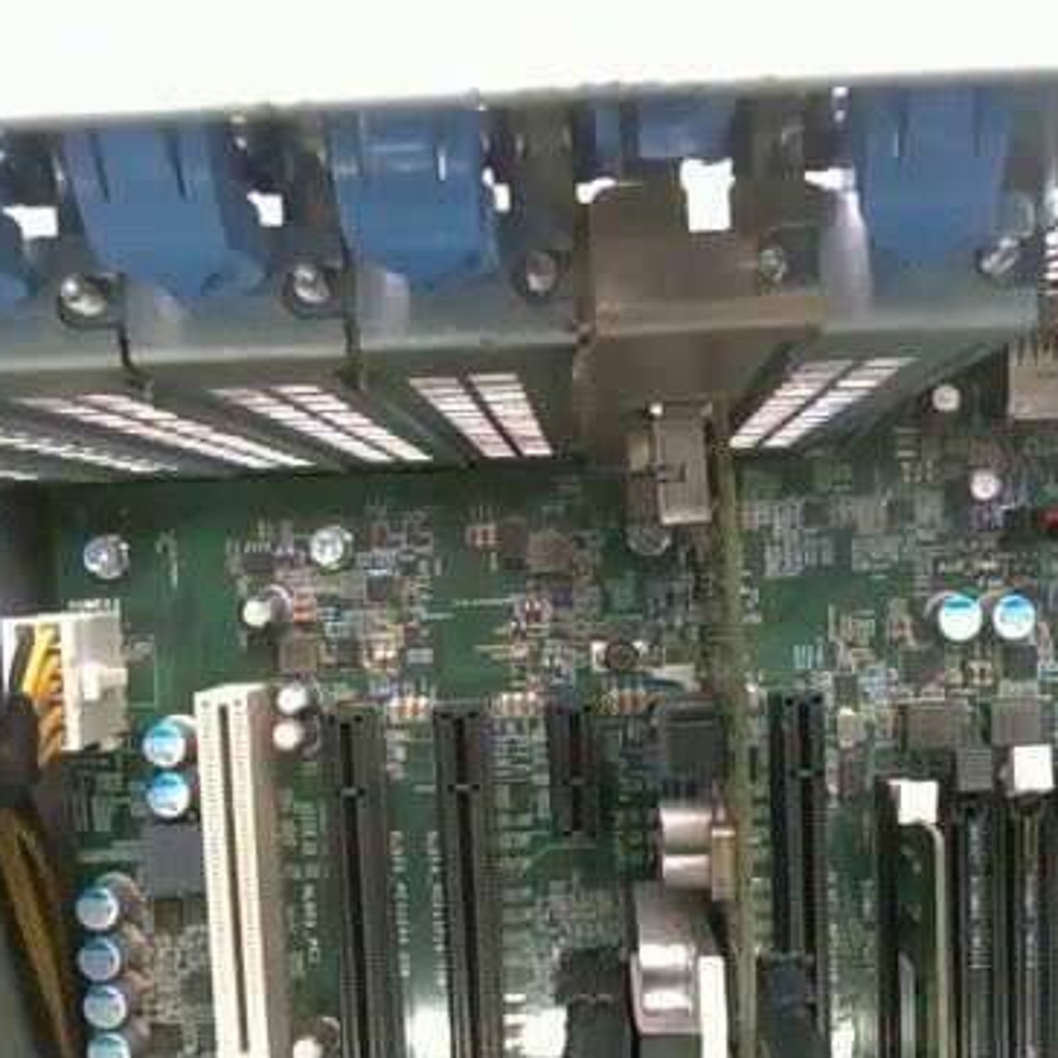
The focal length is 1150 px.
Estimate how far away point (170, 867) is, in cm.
21.0
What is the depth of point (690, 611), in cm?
21.2
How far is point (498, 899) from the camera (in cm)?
21.5
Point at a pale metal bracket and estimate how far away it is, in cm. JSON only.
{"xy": [672, 460], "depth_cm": 15.2}
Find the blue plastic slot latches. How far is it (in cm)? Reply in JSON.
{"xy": [417, 199], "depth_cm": 8.8}
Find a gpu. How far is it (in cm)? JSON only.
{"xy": [678, 1044], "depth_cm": 13.2}
